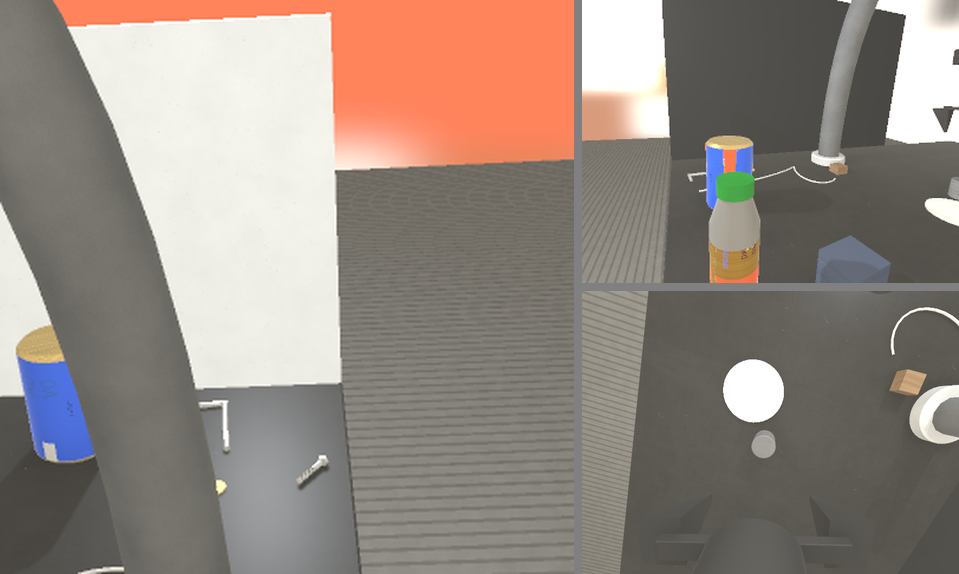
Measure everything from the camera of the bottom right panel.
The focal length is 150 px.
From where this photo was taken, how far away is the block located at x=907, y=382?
Roughly 21.0 cm from the viewpoint.

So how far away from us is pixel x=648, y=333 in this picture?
Roughly 21.7 cm.

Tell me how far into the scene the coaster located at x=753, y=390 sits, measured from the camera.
Roughly 23.0 cm.

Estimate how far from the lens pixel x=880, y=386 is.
Its depth is about 23.1 cm.

